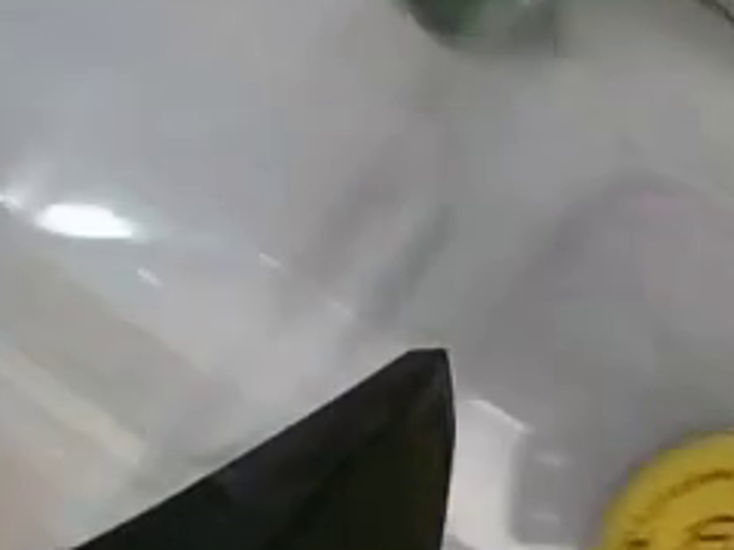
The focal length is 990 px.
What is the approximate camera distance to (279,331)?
29.5 centimetres

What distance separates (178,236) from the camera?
308 mm

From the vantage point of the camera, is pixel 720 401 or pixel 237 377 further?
pixel 237 377

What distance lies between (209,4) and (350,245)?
0.087 metres

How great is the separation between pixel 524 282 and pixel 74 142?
0.141 metres

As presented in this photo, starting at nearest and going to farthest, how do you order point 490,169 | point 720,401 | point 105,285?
point 720,401 → point 490,169 → point 105,285

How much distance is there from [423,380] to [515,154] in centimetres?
19.3

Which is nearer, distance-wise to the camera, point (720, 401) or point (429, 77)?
point (720, 401)

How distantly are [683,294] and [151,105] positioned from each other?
0.166 metres

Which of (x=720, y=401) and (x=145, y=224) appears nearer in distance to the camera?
(x=720, y=401)

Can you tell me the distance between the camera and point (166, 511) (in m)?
0.075

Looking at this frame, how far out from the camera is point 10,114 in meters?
0.329

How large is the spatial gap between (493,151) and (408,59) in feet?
0.125

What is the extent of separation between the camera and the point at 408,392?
0.094m

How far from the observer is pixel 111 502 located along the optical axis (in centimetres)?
30.3

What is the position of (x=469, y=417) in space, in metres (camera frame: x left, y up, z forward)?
(-0.029, -0.038, 0.275)

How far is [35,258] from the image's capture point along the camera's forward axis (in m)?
0.320

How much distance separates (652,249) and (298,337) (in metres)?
0.102

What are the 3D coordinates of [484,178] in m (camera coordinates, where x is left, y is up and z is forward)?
(-0.034, 0.027, 0.283)

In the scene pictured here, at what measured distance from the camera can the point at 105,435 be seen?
306mm

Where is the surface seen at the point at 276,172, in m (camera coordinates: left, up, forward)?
(0.024, 0.030, 0.301)

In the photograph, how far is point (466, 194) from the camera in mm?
284

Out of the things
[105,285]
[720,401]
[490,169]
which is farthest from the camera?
[105,285]
